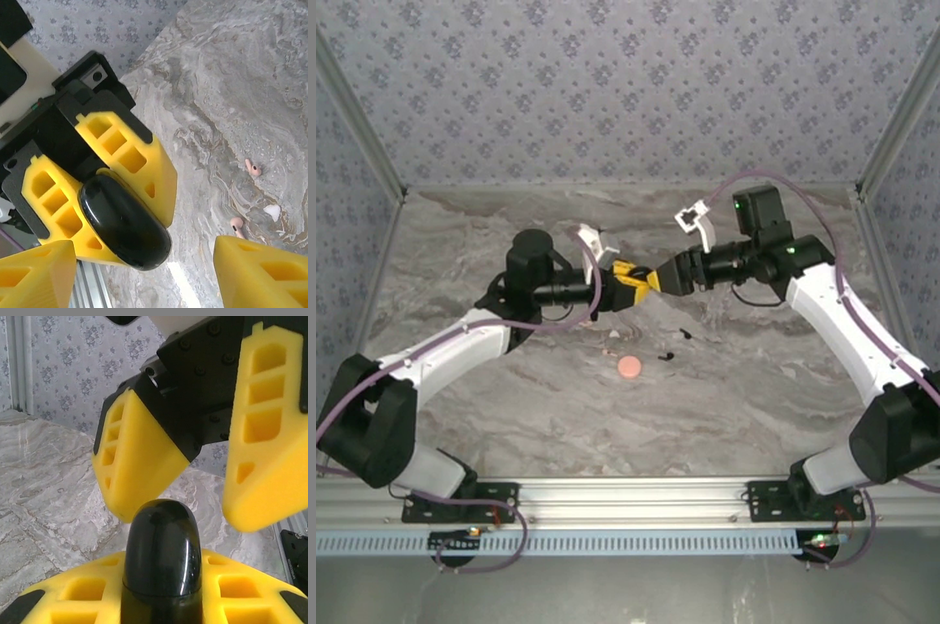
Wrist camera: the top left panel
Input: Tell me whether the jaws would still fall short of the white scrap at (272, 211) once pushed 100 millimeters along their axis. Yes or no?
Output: yes
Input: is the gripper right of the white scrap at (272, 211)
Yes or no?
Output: no
